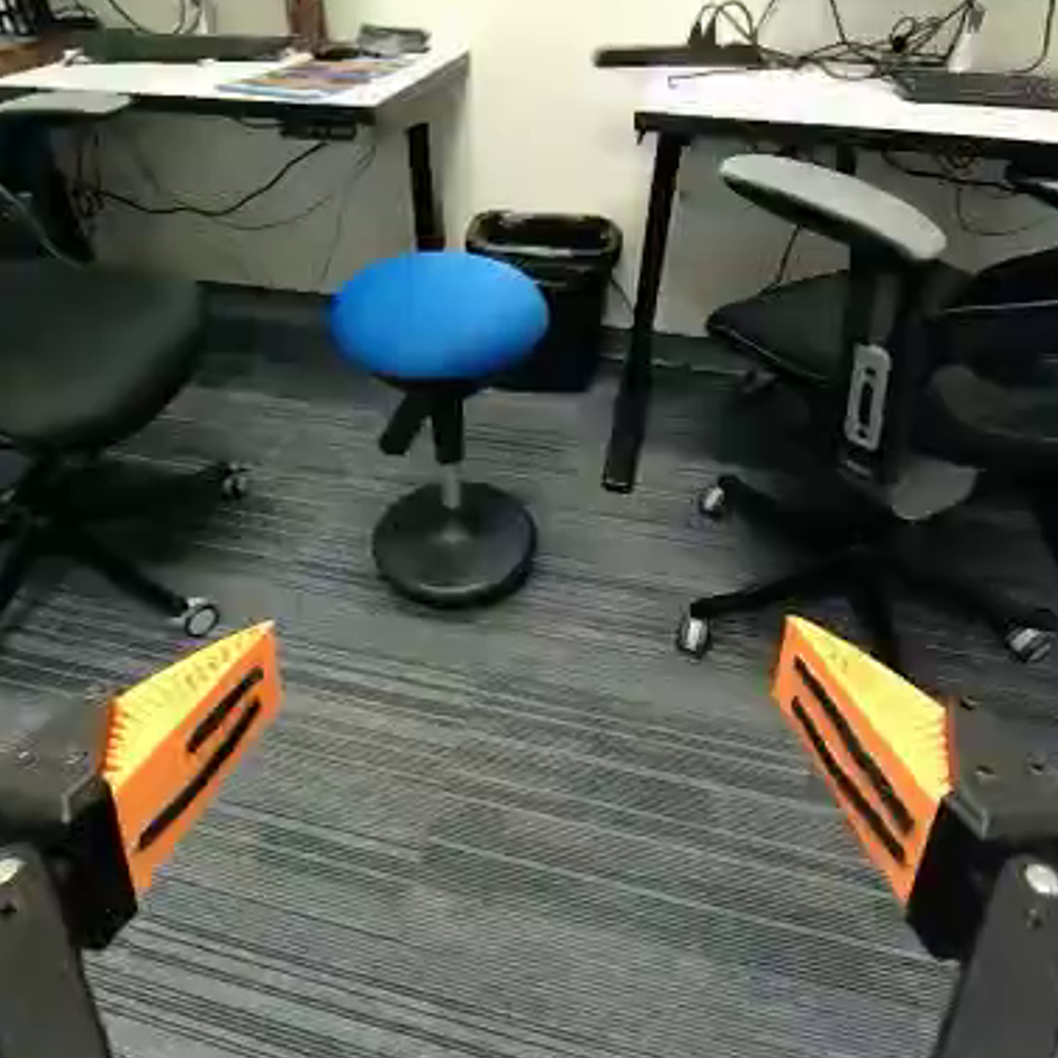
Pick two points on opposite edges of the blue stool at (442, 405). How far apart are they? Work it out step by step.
True span ~ 59.6 cm
Edge pixels: (442, 253), (442, 607)
Span in pixels = 607 - 253 = 354 px
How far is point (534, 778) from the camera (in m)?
1.007
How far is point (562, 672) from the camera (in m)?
1.151
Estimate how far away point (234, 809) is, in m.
0.968
